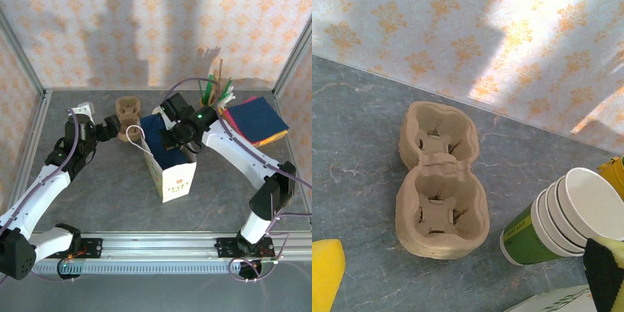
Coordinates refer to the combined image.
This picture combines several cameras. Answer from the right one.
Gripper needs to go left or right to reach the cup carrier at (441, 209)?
Left
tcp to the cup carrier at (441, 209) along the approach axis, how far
20.4 cm
